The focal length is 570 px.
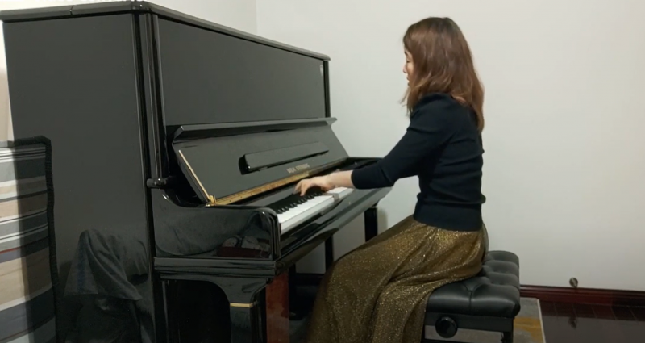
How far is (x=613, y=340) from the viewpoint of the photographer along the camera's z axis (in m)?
2.32

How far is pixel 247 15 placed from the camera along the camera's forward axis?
2873mm

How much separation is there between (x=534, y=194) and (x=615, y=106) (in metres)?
0.52

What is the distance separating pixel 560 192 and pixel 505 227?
0.97 feet

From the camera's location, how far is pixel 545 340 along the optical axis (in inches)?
90.1

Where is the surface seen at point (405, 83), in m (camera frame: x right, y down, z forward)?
(0.41, -0.43, 2.80)

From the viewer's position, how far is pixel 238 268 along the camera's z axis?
133cm

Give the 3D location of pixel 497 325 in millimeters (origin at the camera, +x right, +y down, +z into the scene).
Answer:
(475, 419, 1563)

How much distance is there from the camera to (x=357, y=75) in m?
2.85

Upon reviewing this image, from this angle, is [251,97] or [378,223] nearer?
[251,97]

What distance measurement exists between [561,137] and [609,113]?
22cm

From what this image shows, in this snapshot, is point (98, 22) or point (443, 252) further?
point (443, 252)

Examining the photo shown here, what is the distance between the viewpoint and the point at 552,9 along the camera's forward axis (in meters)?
2.57

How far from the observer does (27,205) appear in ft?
4.72

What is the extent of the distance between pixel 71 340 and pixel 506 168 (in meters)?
2.01

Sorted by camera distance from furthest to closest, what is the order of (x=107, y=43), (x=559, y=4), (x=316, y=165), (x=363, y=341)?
(x=559, y=4)
(x=316, y=165)
(x=363, y=341)
(x=107, y=43)

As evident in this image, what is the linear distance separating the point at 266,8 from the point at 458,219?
1747 millimetres

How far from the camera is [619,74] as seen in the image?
8.34 feet

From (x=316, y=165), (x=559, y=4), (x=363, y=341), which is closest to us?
(x=363, y=341)

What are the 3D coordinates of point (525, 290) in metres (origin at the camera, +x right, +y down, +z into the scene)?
(0.98, 0.57, 2.77)

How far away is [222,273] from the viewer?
134cm

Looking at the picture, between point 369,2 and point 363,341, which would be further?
point 369,2

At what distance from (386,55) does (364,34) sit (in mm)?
151
